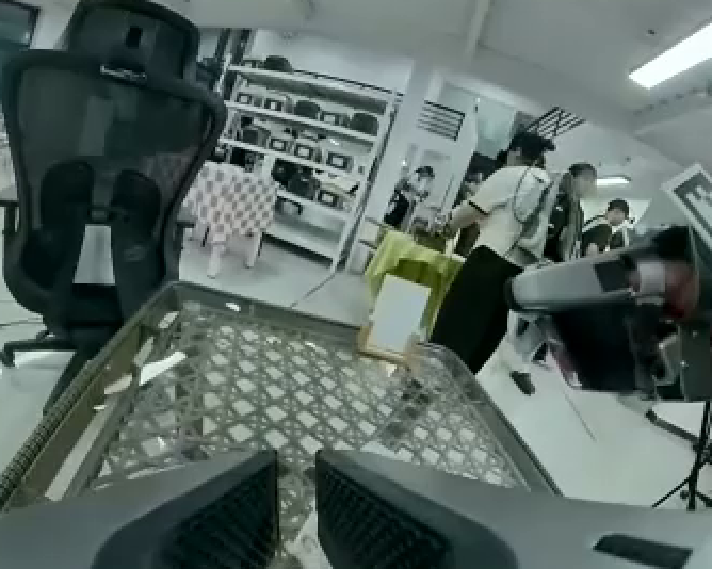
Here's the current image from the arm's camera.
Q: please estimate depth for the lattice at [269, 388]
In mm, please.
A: Approximately 401 millimeters.
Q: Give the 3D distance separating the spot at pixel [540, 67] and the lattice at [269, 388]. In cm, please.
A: 432.5 centimeters or so.
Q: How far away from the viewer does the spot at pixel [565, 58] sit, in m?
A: The depth is 2.659 meters.
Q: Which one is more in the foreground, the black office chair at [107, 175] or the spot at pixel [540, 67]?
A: I'd say the black office chair at [107, 175].
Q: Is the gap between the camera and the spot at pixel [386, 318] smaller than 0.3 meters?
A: no
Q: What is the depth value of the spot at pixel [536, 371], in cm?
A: Roughly 288.7 centimeters from the viewpoint.
